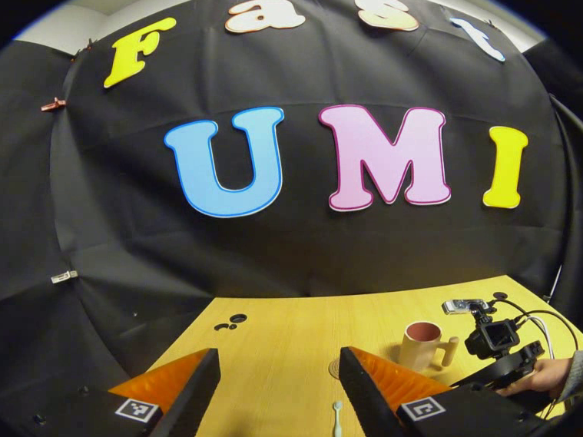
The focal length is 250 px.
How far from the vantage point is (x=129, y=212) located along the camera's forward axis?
26.43 inches

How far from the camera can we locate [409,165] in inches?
23.34

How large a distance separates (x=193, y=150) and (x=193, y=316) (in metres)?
0.632

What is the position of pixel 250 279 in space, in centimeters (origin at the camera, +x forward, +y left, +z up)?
(73.5, 12.9, -21.6)

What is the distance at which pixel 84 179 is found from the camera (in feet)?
2.076

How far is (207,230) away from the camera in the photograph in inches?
27.09

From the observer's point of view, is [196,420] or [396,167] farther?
[396,167]

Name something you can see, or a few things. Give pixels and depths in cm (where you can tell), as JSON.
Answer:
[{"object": "pale wall", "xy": [57, 26]}, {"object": "worktop", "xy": [279, 337], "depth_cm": 55.4}]

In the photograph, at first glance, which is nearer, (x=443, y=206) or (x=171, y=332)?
(x=443, y=206)

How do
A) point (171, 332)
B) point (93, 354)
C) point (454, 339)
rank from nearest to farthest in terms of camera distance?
1. point (454, 339)
2. point (93, 354)
3. point (171, 332)

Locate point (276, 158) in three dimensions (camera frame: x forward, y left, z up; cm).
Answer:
(61.1, 3.8, 17.5)

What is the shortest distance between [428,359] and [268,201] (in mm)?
570

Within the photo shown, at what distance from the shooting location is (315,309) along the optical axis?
2.248 feet

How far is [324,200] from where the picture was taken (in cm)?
64.1

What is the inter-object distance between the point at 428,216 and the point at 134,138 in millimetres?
908

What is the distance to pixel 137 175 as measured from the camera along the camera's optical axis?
64.0cm

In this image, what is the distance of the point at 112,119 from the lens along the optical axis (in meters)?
0.601

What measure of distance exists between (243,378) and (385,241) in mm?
542
